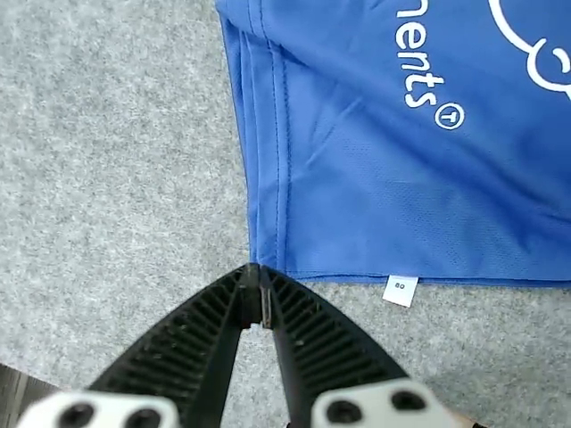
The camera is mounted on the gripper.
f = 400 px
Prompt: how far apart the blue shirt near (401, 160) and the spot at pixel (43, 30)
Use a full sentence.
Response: The segment joining the blue shirt near (401, 160) and the spot at pixel (43, 30) has a length of 0.206 m.

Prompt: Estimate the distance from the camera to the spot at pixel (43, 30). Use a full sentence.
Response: The spot at pixel (43, 30) has a depth from the camera of 0.224 m.

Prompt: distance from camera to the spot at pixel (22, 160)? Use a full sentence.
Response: The spot at pixel (22, 160) sits 0.240 m from the camera.

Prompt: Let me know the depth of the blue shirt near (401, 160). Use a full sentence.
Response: In camera coordinates, the blue shirt near (401, 160) has a depth of 0.202 m.

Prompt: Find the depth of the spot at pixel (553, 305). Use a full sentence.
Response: From where the picture was taken, the spot at pixel (553, 305) is about 0.205 m away.

